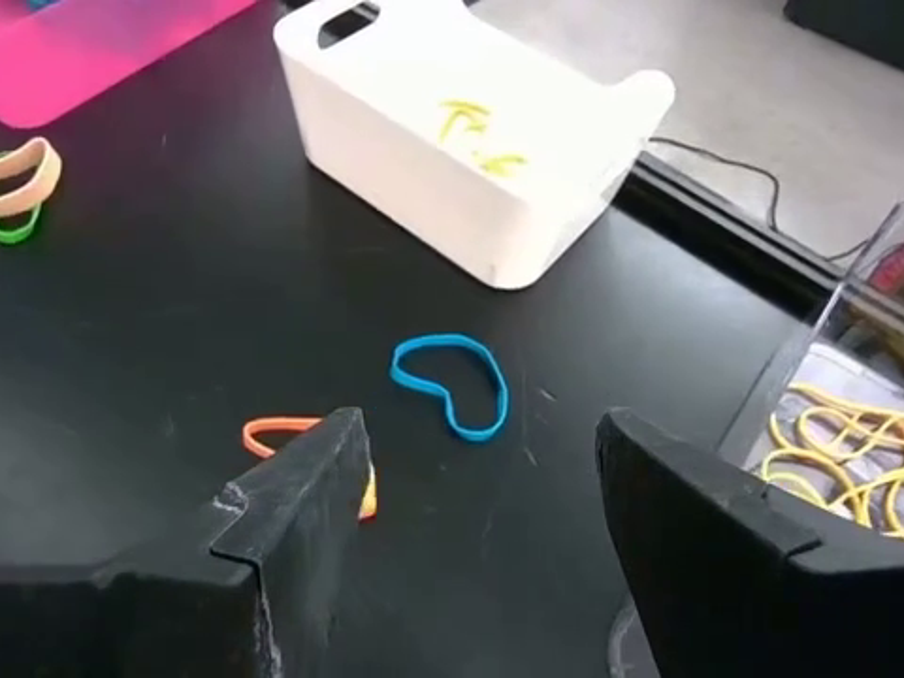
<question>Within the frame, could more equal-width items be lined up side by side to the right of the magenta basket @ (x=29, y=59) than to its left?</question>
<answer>yes</answer>
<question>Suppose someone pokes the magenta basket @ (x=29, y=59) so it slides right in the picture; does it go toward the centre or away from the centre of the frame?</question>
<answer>toward the centre</answer>
